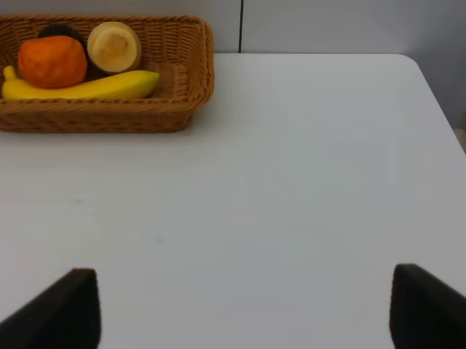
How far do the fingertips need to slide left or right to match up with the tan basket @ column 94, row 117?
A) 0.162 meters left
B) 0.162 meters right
A)
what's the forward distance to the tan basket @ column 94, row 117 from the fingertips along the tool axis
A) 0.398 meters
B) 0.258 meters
A)
